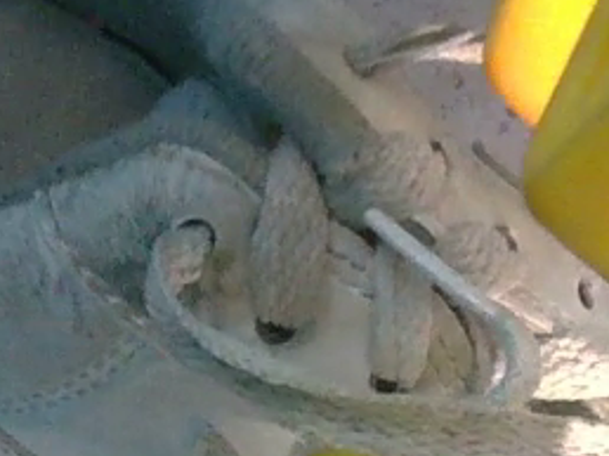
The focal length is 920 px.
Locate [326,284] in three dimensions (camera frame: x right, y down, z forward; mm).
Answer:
(3, 6, 99)

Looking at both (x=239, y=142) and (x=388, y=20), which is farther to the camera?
(x=388, y=20)

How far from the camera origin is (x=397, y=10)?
0.245 m

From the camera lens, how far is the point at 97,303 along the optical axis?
0.100m

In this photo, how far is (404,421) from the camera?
0.090m

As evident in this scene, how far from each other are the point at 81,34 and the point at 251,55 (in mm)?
88

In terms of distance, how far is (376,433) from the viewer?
0.293ft

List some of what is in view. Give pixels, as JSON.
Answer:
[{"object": "lace", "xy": [565, 431]}]

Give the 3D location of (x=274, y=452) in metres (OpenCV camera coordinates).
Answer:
(-0.003, 0.025, 0.104)

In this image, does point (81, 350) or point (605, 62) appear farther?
point (81, 350)

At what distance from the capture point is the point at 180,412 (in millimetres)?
105

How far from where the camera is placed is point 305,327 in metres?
0.099

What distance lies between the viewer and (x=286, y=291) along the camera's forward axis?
97mm

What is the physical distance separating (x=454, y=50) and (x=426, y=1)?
0.150 metres

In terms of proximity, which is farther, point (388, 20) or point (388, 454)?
point (388, 20)

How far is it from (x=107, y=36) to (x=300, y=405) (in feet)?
0.340

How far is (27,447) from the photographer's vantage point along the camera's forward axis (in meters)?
0.121

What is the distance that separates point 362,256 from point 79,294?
3.0 cm
